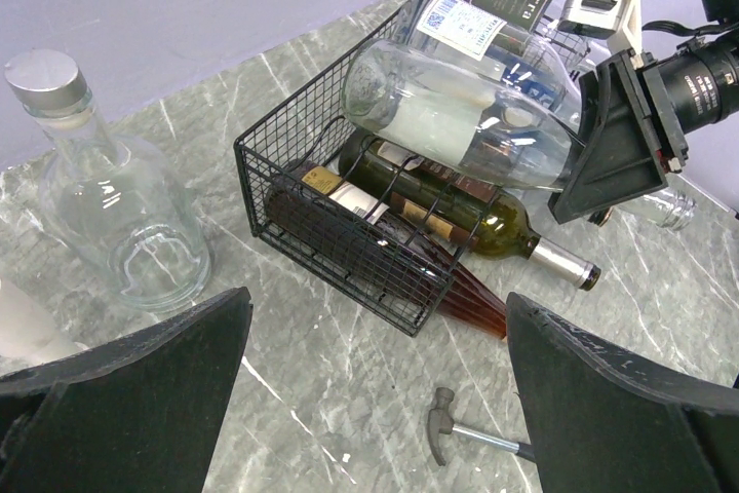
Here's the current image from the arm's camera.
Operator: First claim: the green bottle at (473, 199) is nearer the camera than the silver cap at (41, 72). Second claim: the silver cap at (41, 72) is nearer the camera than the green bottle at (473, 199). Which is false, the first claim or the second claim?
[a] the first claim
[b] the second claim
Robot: [a]
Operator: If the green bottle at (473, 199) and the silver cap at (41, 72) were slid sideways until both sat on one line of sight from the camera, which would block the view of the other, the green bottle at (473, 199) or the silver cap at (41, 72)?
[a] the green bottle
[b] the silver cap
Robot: [b]
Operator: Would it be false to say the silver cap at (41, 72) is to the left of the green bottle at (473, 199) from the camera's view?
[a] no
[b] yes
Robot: [a]
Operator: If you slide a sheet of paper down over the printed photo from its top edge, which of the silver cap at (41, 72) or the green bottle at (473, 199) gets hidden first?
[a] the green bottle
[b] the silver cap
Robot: [b]
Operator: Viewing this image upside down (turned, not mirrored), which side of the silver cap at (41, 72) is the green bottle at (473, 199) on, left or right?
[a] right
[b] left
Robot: [b]
